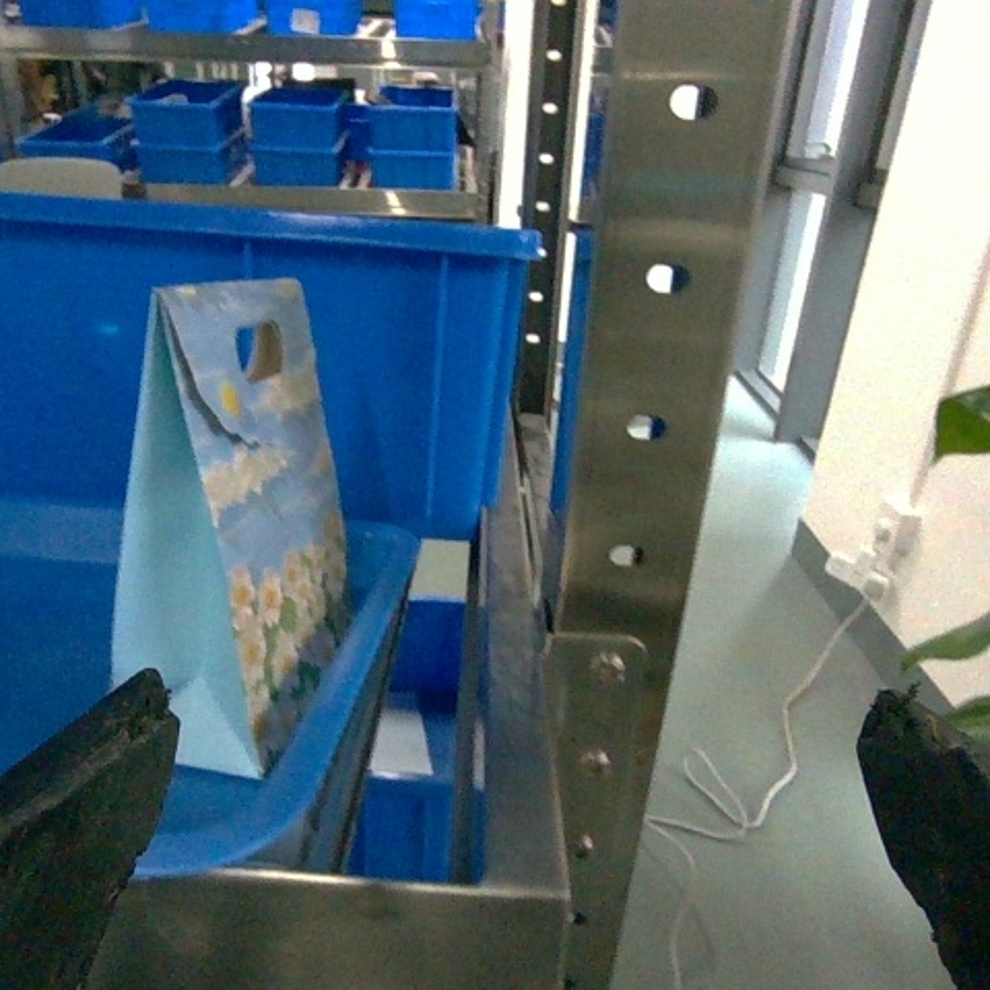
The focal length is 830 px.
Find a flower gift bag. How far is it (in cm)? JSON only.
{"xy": [232, 603], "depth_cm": 24.6}
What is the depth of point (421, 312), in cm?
41.7
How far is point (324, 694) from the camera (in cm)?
27.1
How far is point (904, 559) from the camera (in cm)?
160.4
